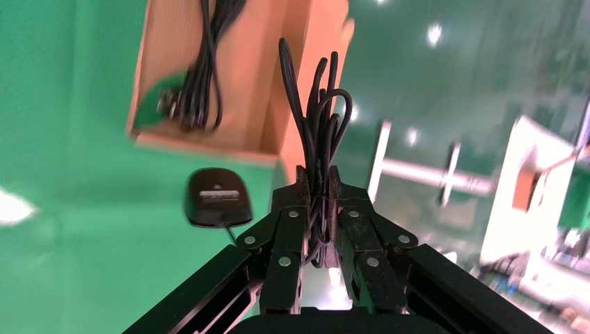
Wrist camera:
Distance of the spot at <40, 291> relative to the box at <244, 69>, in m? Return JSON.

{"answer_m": 0.339}

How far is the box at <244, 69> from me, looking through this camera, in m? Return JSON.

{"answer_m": 0.406}

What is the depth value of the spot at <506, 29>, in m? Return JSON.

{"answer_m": 0.908}

